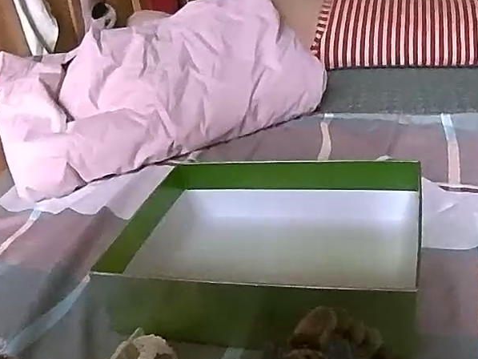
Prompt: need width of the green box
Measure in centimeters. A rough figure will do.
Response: 29 centimeters

